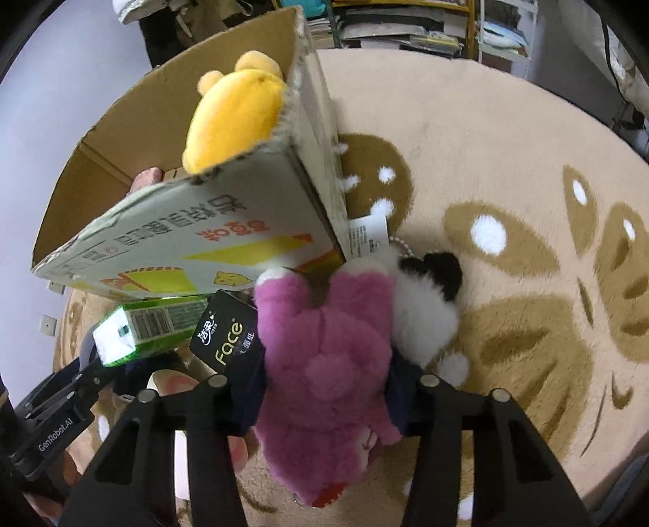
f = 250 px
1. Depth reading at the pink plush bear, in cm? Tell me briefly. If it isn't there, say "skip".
8.5 centimetres or so.
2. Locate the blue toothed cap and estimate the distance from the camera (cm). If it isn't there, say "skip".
skip
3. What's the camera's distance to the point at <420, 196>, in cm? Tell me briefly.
Roughly 15.0 centimetres.
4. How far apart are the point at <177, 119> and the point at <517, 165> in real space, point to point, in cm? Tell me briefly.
Just about 27.9 centimetres.
